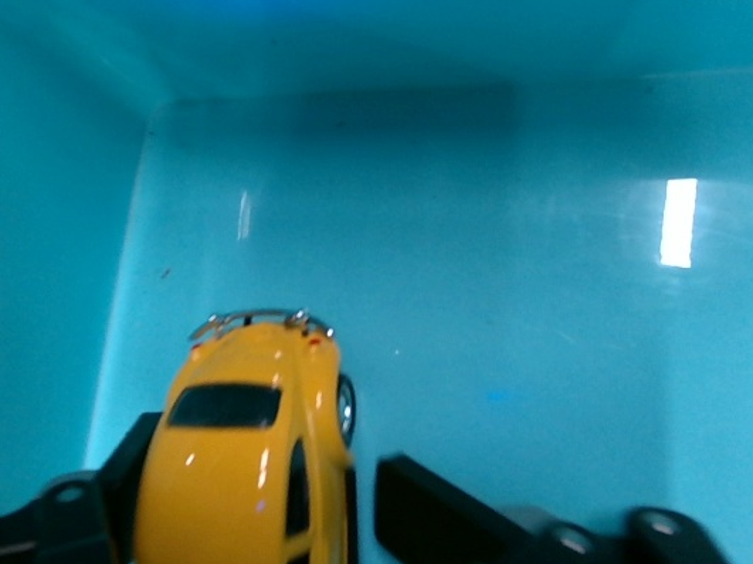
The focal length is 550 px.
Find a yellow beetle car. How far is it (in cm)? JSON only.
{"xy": [247, 493], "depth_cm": 9.6}
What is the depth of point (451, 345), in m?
0.145
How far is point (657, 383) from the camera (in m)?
0.129
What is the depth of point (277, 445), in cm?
10.2
